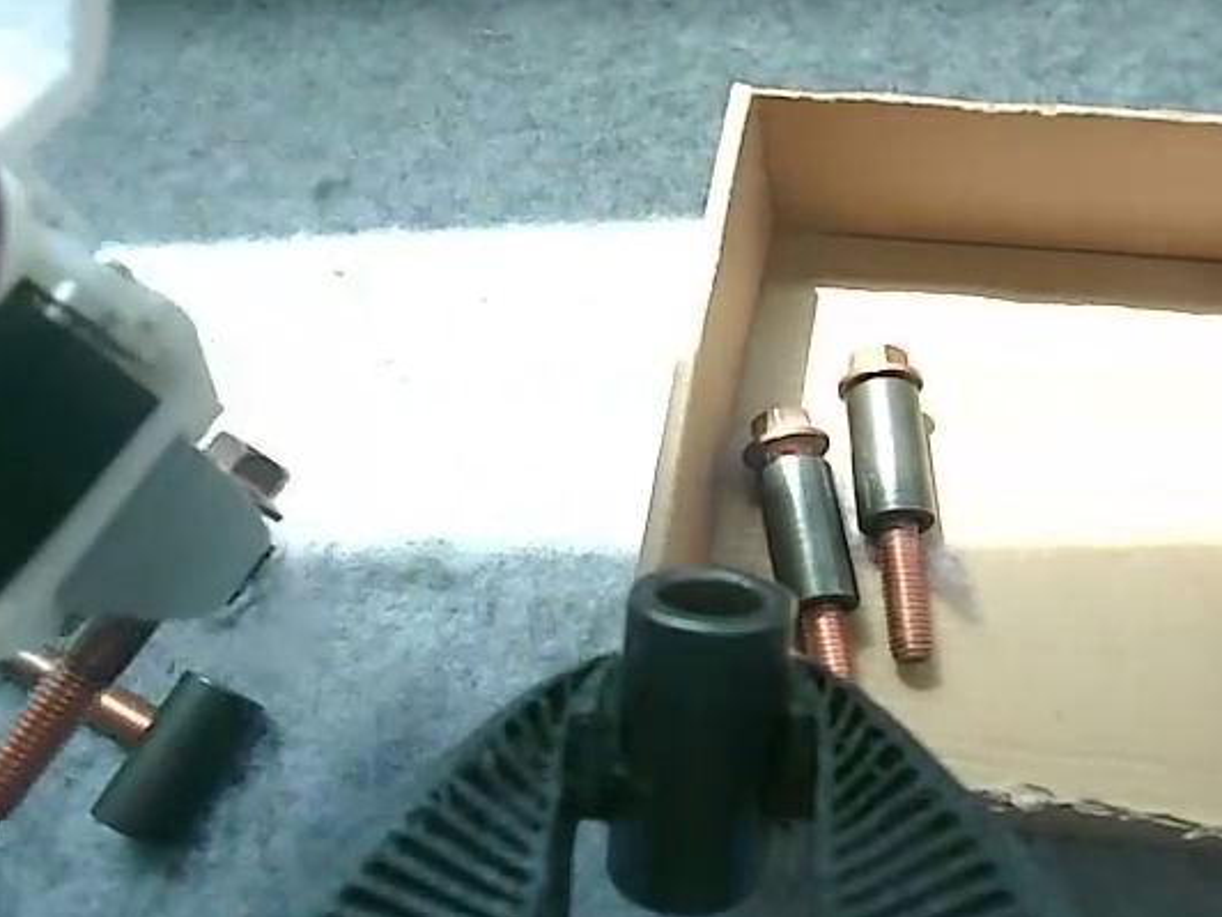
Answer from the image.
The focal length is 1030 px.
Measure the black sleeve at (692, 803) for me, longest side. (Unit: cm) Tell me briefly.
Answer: Estimated 3.9 cm.
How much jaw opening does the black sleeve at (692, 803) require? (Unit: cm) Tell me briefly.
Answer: 1.8 cm, roughly.
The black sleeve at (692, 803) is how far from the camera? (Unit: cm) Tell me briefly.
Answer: Roughly 11.3 cm from the viewpoint.
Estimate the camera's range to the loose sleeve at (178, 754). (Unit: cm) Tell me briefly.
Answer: About 21.7 cm from the camera.
